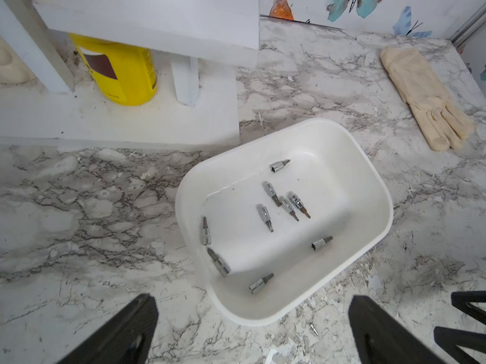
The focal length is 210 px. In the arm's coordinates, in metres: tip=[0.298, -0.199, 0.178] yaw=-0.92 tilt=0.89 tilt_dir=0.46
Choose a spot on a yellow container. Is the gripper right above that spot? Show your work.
Yellow container: pixel (119, 64)
Going straight down, the gripper lands at: (220, 290)
Gap right in the picture ≈ -0.125 m
Gap up in the picture ≈ 0.209 m
Picture right, in the arm's axes = (cos(yaw), sin(yaw)) = (cos(-0.92), sin(-0.92)) = (0.606, -0.796)
Picture up, in the arm's axes = (-sin(yaw), cos(yaw)) = (0.796, 0.606)
Move = gap right · picture right + gap up · picture up = -0.125 · (0.606, -0.796) + 0.209 · (0.796, 0.606) = (0.091, 0.226) m
Target = tip + move = (0.298, -0.199) + (0.091, 0.226) = (0.389, 0.027) m
Distance to move = √(0.091² + 0.226²) = 0.244 m
Lined up (within 0.02 m)? 0.244 ≥ 0.02, so no
